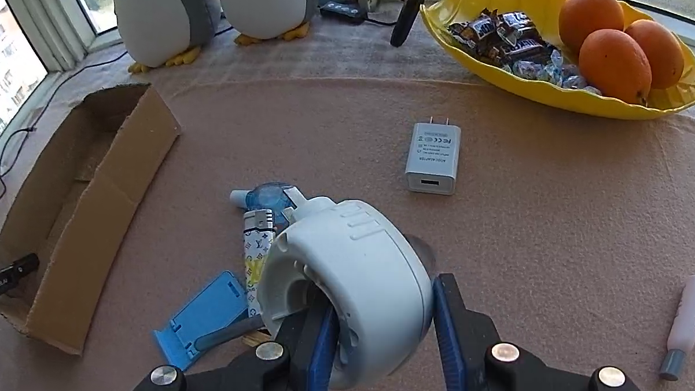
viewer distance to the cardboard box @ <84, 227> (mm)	207
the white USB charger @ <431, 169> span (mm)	51
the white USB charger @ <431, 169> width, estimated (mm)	34
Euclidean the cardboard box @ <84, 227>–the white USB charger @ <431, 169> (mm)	274
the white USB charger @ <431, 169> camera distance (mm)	236
